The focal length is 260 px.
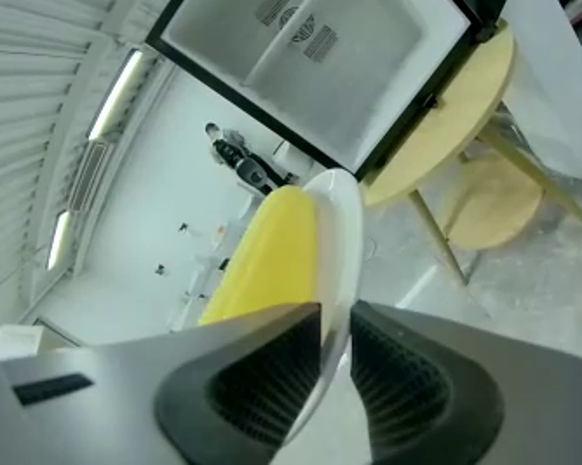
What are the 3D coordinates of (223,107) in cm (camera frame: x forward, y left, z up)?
(339.7, 98.3, 169.9)

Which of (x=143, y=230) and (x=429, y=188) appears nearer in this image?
(x=429, y=188)

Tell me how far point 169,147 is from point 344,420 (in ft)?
12.841

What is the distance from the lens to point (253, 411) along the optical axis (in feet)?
0.263

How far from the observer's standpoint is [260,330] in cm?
9.0

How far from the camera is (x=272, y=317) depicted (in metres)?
0.101

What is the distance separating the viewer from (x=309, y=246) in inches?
5.75

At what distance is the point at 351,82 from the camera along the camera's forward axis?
1.853 feet

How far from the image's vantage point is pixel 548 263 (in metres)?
0.625

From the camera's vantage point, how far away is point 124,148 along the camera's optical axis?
3.768m

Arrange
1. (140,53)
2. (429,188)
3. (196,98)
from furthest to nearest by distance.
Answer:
(196,98)
(140,53)
(429,188)

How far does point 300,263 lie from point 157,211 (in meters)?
4.597

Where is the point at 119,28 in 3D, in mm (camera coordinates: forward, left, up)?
(2230, 2063, 2140)

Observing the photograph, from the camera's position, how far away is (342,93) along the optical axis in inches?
22.78

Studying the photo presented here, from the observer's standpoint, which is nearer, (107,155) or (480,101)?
(480,101)

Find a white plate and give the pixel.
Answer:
(340, 248)

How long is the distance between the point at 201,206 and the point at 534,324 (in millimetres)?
4112

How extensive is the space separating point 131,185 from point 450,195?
4553 millimetres
